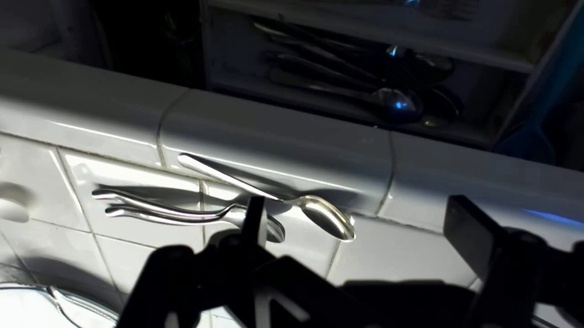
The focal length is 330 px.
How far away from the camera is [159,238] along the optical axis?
1.004ft

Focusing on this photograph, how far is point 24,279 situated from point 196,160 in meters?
0.350

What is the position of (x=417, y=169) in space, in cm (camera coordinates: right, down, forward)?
(8.2, 0.2, 22.2)

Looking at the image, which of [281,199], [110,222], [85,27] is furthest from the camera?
[85,27]

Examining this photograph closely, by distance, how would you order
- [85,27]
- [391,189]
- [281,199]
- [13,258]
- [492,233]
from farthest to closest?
[13,258] > [85,27] > [281,199] > [391,189] > [492,233]

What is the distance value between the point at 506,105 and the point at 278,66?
0.769ft

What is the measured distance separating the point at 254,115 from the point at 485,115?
0.258m

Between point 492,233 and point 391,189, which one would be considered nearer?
point 492,233

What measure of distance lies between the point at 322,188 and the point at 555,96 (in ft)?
0.848

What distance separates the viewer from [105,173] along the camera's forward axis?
0.855 ft

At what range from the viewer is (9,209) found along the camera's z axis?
0.994ft

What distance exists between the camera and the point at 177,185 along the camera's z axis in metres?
0.255

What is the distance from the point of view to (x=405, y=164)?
223mm

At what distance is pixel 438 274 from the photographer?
0.269 metres

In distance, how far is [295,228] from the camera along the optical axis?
0.854 feet

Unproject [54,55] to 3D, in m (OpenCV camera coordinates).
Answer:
(-0.232, -0.108, 0.324)

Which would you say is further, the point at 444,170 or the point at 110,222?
the point at 110,222

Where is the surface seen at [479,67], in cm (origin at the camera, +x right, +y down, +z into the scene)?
(17.9, -9.6, 32.3)

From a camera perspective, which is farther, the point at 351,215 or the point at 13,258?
the point at 13,258

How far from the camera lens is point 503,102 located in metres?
0.339

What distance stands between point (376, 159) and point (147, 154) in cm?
16.1

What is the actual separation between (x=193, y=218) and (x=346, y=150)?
0.442 feet

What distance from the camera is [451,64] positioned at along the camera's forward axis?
307mm
